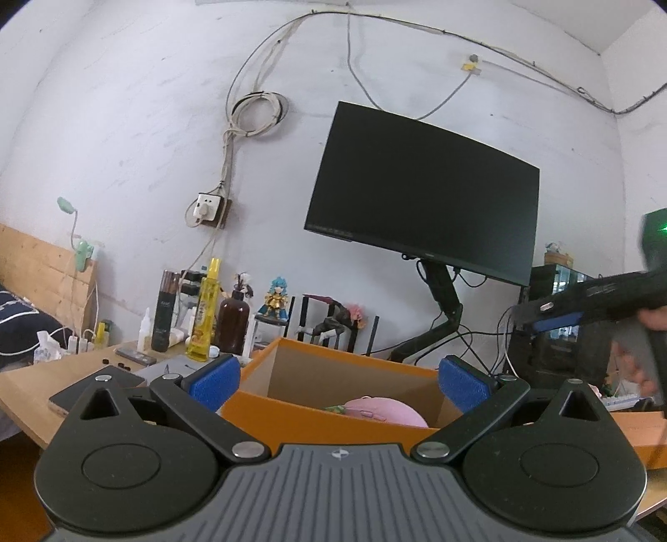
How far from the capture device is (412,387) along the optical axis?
455 mm

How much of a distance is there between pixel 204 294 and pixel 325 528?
0.58 meters

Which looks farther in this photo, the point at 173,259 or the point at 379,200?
the point at 173,259

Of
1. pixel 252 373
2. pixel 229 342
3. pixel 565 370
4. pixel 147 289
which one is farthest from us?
pixel 147 289

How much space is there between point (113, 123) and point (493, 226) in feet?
4.90

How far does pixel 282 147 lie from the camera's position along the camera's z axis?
3.059 ft

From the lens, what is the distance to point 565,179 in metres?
0.94

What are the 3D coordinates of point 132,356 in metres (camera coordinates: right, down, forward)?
(-0.368, 0.127, 0.441)

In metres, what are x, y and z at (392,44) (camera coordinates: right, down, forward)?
(0.192, -0.938, 0.944)

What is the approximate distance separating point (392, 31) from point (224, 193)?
0.94 m

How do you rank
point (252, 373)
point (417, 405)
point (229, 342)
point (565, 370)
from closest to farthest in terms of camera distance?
point (252, 373) < point (417, 405) < point (229, 342) < point (565, 370)

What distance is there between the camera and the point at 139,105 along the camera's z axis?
93.6cm

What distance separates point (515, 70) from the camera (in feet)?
3.10

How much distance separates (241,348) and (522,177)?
0.82 m

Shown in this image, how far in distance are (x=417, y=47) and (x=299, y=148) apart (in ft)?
2.18

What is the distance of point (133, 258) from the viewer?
92.4cm

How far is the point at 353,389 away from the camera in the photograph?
0.45 m

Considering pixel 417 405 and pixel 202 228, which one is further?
pixel 202 228

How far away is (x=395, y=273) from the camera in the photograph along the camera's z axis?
0.93 meters

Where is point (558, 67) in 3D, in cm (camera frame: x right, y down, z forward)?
(103.4, -103.6, 93.6)

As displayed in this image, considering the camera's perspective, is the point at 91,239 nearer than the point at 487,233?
No

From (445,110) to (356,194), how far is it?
1.950ft

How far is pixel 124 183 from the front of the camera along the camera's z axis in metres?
0.93
